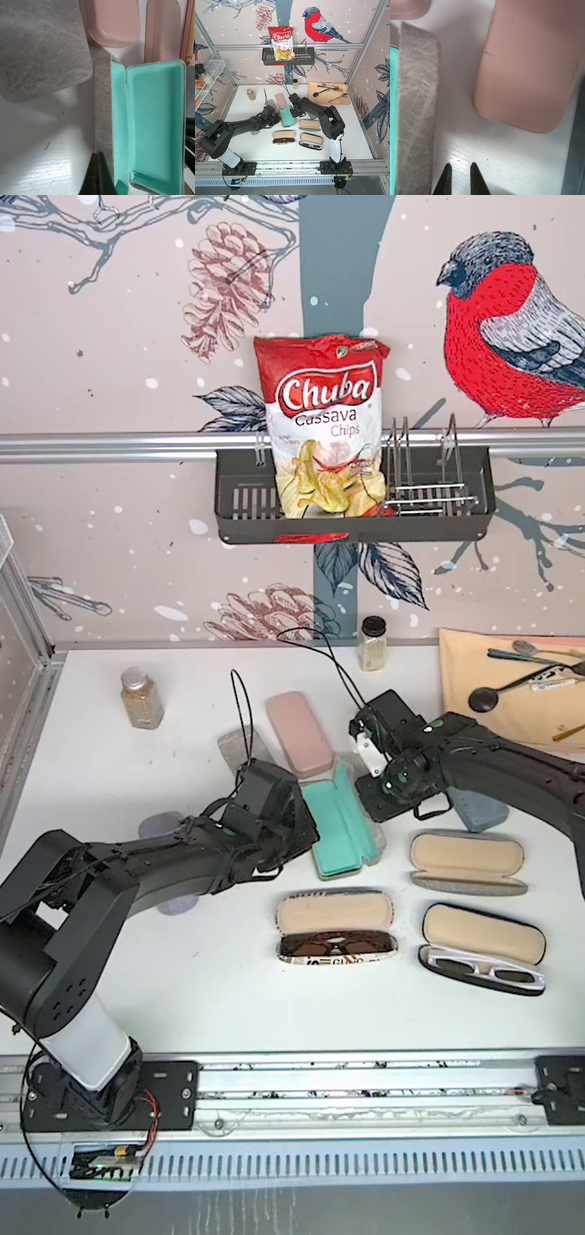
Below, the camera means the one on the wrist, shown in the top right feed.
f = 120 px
The table at (500,170) appears at a camera distance of 5 inches.
As for the spot at (501,137) and the spot at (424,24), the farther away is the spot at (501,137).
From the viewpoint of this photo, the spot at (463,13) is 4 inches away.
From the camera's viewpoint, the farther of the spot at (551,94) and the spot at (495,130) is the spot at (495,130).
The spot at (391,21) lies at roughly 4 inches from the camera.
